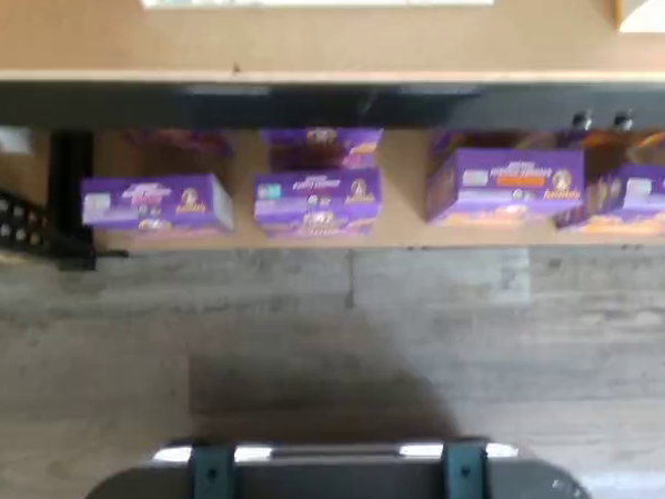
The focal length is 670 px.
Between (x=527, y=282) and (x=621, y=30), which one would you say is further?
(x=527, y=282)

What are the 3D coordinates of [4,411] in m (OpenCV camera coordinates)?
(-0.474, 0.234, 0.969)

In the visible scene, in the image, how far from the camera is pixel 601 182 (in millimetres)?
792

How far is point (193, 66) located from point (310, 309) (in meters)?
0.734

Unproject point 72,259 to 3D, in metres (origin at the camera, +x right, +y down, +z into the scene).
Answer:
(-0.350, 0.014, 0.905)

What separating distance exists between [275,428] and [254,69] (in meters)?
0.774

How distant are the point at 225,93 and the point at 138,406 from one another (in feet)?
2.549

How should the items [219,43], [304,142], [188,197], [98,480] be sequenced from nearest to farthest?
[219,43], [188,197], [304,142], [98,480]

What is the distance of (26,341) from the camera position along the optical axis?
3.214 ft

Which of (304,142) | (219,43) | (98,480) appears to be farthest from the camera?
(98,480)

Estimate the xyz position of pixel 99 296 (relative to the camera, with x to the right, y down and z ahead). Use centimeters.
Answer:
(-34.3, 6.9, 98.8)

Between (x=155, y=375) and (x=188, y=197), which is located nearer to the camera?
(x=188, y=197)

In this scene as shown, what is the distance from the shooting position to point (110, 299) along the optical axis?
3.240ft

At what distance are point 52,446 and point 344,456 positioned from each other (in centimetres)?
52.2

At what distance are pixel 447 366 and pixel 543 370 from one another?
14.0 cm

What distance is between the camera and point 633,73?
0.278 meters

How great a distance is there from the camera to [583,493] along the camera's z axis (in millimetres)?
644

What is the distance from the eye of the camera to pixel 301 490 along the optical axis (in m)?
0.637

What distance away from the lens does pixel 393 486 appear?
63.9 cm

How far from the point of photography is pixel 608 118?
12.99 inches

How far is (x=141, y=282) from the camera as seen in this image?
991 mm

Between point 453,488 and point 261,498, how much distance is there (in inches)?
7.13
